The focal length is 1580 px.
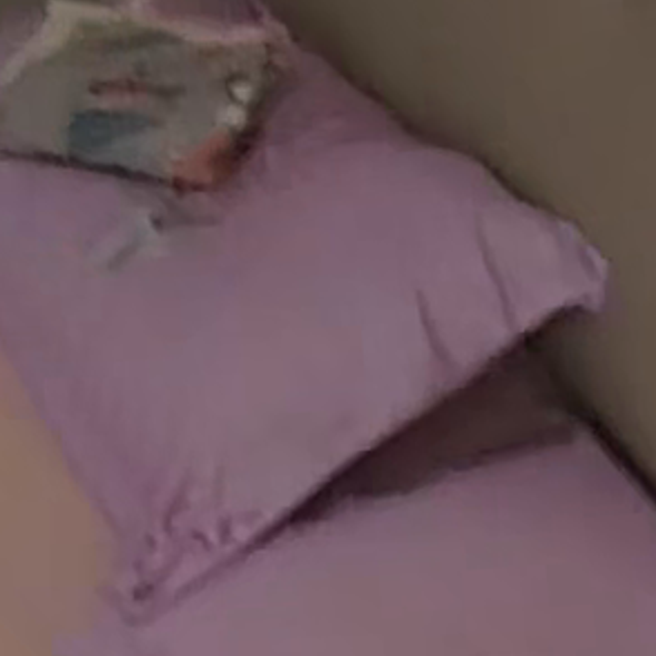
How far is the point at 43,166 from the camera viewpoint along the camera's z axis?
1337 millimetres

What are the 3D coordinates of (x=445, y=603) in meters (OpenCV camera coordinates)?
(0.081, 0.191, 1.097)

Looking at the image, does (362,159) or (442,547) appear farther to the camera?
(362,159)

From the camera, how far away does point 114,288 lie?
49.46 inches

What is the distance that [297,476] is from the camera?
45.44 inches

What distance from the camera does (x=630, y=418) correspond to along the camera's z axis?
1177mm

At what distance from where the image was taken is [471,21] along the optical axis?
4.353 feet

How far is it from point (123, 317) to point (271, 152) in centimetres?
18.9

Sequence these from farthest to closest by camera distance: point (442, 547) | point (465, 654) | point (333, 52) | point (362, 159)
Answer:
1. point (333, 52)
2. point (362, 159)
3. point (442, 547)
4. point (465, 654)

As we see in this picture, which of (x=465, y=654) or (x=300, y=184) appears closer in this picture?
(x=465, y=654)

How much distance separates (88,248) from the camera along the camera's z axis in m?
1.28

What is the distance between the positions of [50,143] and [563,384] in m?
0.47

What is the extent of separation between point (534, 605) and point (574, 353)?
217 millimetres

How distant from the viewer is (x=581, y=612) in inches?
42.38

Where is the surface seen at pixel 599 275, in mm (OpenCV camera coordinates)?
(194, -37, 1149)

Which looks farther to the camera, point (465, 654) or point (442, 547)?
point (442, 547)

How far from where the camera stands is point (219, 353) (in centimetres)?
120.1

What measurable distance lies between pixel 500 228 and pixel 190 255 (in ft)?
0.81

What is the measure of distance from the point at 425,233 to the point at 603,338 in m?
0.15

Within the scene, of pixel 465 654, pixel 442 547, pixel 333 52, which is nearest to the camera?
pixel 465 654

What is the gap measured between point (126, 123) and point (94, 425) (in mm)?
256

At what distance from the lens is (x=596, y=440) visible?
1222mm

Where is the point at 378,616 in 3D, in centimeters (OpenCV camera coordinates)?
(3.4, 19.8, 108.5)
